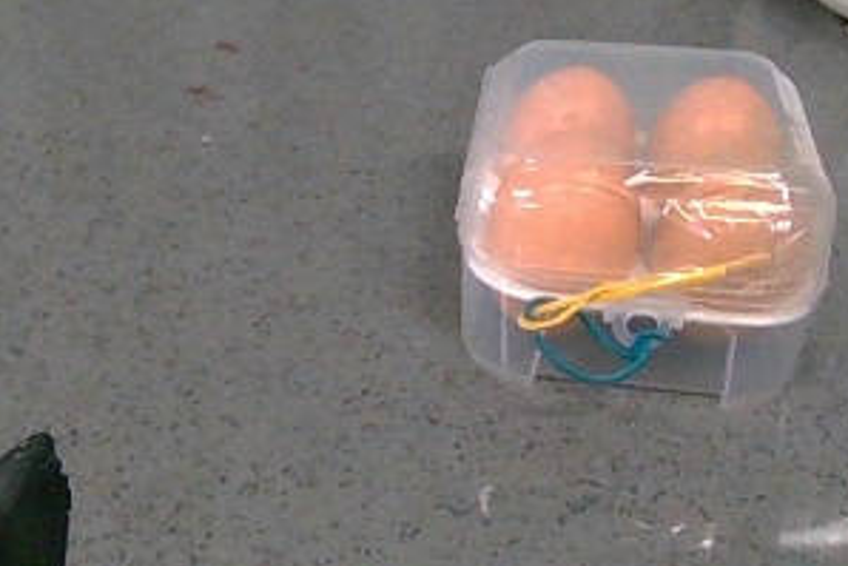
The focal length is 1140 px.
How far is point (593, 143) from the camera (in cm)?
30.8
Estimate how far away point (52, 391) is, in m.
0.303
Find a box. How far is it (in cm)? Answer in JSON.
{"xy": [647, 200], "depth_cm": 29.5}
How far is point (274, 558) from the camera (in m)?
0.258
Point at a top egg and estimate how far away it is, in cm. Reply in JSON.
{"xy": [579, 100], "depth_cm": 33.7}
